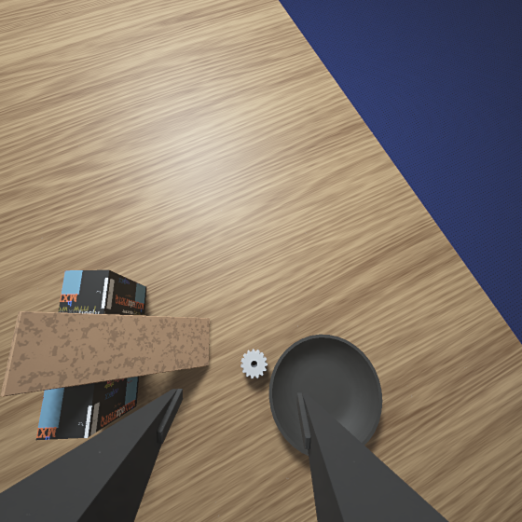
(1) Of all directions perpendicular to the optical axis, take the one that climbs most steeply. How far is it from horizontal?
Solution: About 16 deg
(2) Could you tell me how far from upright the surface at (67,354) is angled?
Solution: About 39 deg
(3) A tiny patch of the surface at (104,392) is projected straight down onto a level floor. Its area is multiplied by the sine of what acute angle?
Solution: About 0 deg
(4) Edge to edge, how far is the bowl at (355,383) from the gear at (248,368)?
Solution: About 0.7 cm
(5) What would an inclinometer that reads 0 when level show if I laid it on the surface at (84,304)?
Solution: About 0 deg
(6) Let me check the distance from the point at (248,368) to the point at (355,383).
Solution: About 10.8 cm
